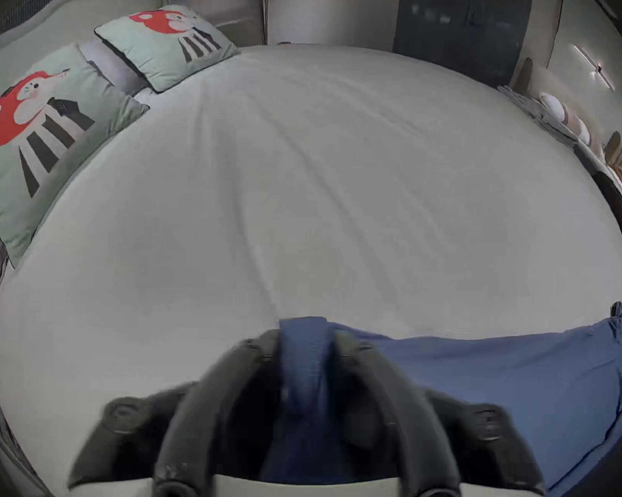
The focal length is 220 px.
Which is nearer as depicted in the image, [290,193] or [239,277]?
[239,277]

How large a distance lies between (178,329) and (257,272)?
0.066 meters

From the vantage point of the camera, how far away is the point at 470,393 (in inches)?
3.65

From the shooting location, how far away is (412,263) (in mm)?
142

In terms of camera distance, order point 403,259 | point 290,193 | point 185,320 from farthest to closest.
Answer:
1. point 290,193
2. point 403,259
3. point 185,320

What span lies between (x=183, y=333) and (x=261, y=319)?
0.175 ft

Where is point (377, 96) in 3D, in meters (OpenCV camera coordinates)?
(0.111, -0.251, 0.294)

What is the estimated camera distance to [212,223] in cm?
16.0

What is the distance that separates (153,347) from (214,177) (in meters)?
0.155

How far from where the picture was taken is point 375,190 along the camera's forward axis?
0.177 meters

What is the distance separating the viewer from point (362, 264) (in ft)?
0.467

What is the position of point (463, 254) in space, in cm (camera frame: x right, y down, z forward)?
(12.0, 0.5, 14.5)

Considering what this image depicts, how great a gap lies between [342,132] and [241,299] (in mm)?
206

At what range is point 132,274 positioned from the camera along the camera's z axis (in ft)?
0.449

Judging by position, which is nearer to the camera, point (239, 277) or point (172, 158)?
point (239, 277)

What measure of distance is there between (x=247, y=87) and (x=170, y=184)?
0.275 metres

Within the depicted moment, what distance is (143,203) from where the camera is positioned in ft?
0.574

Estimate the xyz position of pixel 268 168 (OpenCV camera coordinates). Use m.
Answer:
(-0.040, -0.074, 0.191)

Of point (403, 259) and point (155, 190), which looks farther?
point (155, 190)

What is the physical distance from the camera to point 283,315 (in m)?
0.126

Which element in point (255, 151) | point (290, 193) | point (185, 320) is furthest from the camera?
point (255, 151)

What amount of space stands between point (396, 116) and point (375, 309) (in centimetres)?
26.9

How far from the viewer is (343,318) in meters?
0.125
